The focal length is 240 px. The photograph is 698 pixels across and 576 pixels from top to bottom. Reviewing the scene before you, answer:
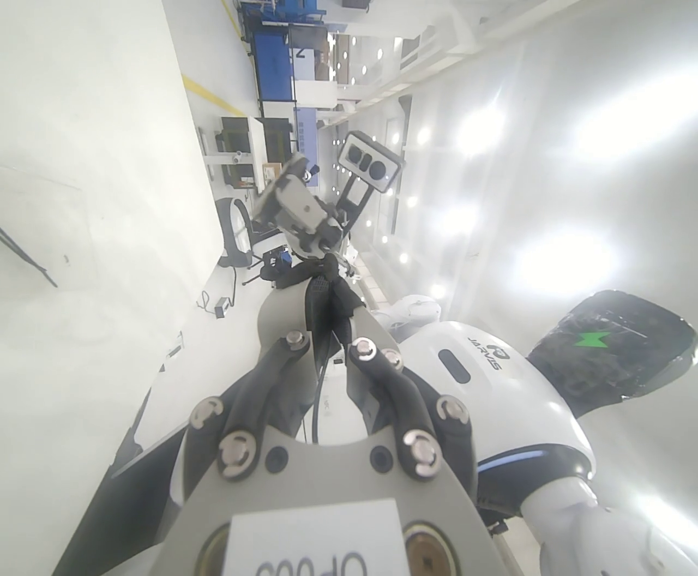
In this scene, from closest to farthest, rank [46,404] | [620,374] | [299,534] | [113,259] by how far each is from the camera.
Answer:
[299,534] < [46,404] < [113,259] < [620,374]

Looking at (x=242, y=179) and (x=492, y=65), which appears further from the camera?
(x=492, y=65)

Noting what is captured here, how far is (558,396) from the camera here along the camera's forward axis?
402 millimetres

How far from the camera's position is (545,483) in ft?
1.07

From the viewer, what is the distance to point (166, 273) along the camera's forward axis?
43.1 cm

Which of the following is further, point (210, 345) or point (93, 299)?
point (210, 345)

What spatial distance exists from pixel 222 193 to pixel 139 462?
9.412ft

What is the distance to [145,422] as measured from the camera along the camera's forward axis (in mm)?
1316

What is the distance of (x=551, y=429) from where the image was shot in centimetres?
33.9

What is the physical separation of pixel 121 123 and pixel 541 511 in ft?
2.59

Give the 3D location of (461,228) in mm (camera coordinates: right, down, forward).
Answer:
(2432, -1119, 4692)

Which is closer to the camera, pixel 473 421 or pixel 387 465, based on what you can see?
pixel 387 465

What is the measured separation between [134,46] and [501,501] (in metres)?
0.90

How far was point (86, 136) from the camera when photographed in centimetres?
28.6

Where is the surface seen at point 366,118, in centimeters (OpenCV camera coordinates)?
(83.0, -449.8, 650.5)

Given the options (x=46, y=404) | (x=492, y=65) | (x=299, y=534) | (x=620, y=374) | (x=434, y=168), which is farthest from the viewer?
(x=434, y=168)

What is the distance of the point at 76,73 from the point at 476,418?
2.191 feet

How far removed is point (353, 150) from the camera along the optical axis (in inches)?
9.82

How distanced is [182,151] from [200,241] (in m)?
0.20

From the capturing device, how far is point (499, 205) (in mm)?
4047

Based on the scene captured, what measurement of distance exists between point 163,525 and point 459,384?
0.49m

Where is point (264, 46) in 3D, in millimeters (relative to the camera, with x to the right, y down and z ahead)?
(-1348, -4524, 4581)

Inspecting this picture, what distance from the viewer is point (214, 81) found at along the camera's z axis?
2.80 m
